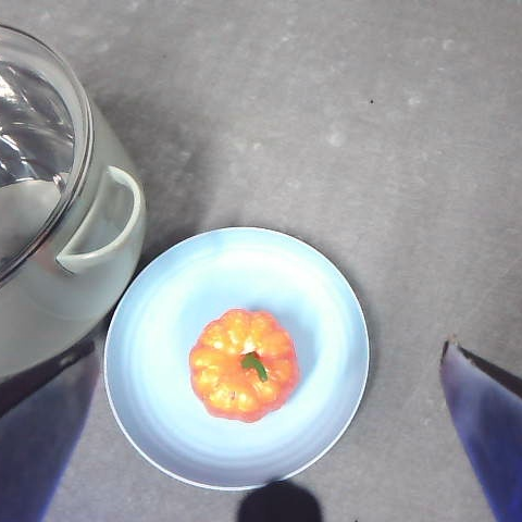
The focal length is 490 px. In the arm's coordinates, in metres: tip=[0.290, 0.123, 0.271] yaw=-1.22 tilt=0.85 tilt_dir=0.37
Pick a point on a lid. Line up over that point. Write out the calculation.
Lid: at (3, 108)
Where the gripper would land: (277, 452)
Offset right in the image ≈ -0.218 m
Offset up in the image ≈ 0.250 m
Image right, in the arm's axes = (cos(yaw), sin(yaw)) = (cos(-1.22), sin(-1.22)) = (0.344, -0.939)
Image up, in the arm's axes = (-sin(yaw), cos(yaw)) = (0.939, 0.344)
Move = offset right × image right + offset up × image up = -0.218 × (0.344, -0.939) + 0.250 × (0.939, 0.344) = (0.160, 0.291) m
New position = tip + move = (0.290, 0.123) + (0.160, 0.291) = (0.450, 0.414) m
Length of the move = √(0.160² + 0.291²) = 0.332 m
Already lined up (within 0.02 m)? 0.332 ≥ 0.02, so no
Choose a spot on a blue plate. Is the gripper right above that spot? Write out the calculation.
Blue plate: at (255, 269)
Where the gripper would land: (277, 452)
Offset right in the image ≈ -0.018 m
Offset up in the image ≈ 0.145 m
Image right, in the arm's axes = (cos(yaw), sin(yaw)) = (cos(-1.22), sin(-1.22)) = (0.344, -0.939)
Image up, in the arm's axes = (-sin(yaw), cos(yaw)) = (0.939, 0.344)
Move = offset right × image right + offset up × image up = -0.018 × (0.344, -0.939) + 0.145 × (0.939, 0.344) = (0.130, 0.067) m
New position = tip + move = (0.290, 0.123) + (0.130, 0.067) = (0.420, 0.190) m
Length of the move = √(0.130² + 0.067²) = 0.146 m
Lined up (within 0.02 m)? 0.146 ≥ 0.02, so no
